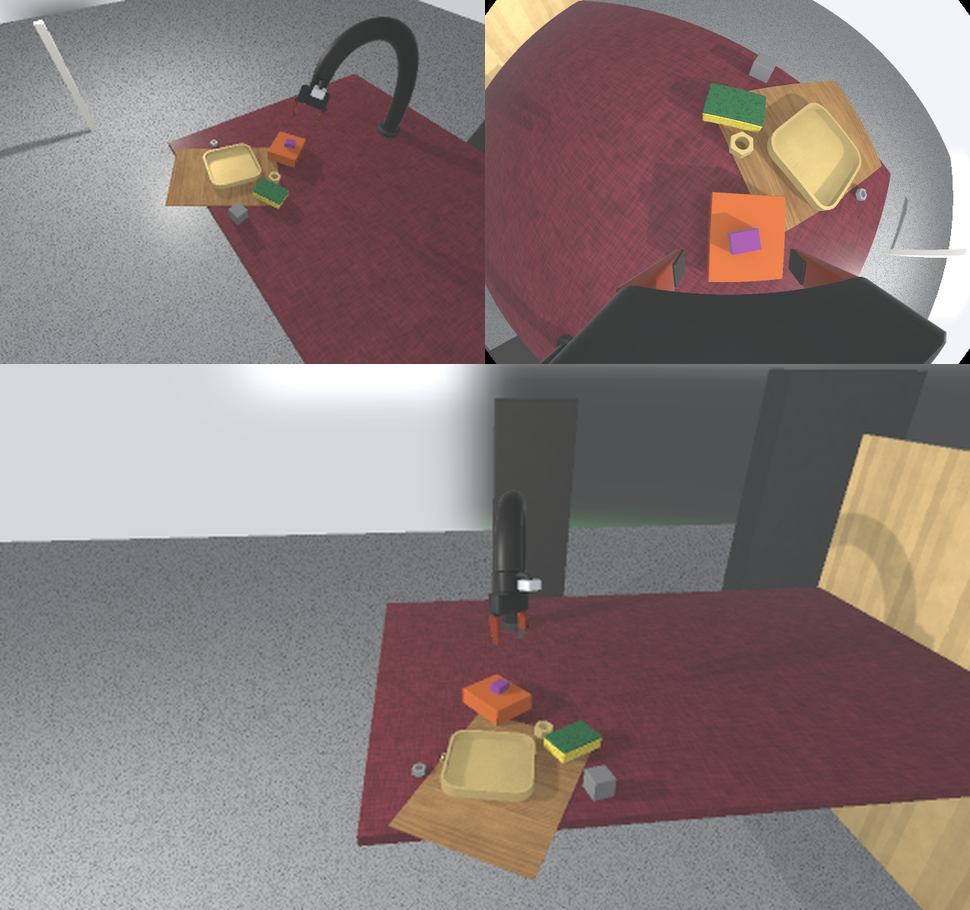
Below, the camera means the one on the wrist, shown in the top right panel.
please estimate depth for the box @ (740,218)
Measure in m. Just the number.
0.254
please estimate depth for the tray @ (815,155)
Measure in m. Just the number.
0.343
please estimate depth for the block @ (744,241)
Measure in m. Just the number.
0.229
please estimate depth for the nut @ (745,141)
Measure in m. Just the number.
0.317
